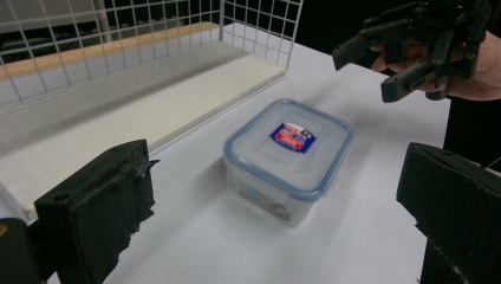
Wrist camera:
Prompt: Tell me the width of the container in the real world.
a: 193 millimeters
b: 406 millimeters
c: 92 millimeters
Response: c

